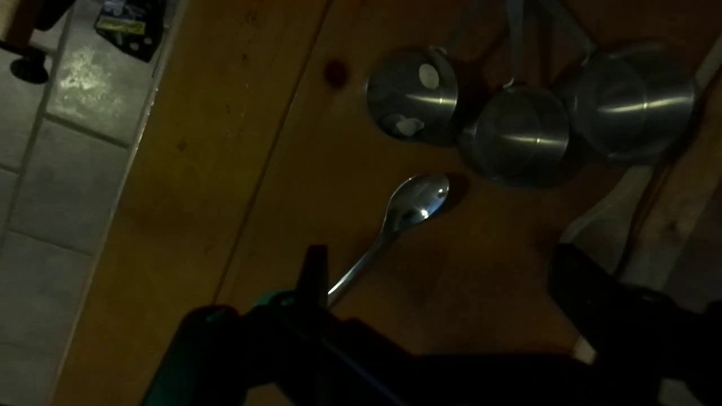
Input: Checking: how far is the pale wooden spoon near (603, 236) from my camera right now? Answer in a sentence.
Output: The depth is 326 millimeters.
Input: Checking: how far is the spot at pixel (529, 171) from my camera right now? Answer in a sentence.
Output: The depth is 290 millimeters.
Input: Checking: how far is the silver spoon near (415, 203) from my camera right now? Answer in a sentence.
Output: The depth is 296 millimeters.
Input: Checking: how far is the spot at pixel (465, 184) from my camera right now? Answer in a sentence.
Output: The depth is 314 millimeters.
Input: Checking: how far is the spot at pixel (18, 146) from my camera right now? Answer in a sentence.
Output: The depth is 1007 millimeters.
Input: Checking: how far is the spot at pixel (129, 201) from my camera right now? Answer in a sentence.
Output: The depth is 273 millimeters.
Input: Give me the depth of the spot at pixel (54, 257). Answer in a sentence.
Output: I'd say 1075 millimeters.
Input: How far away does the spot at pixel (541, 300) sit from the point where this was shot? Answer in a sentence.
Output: The depth is 349 millimeters.
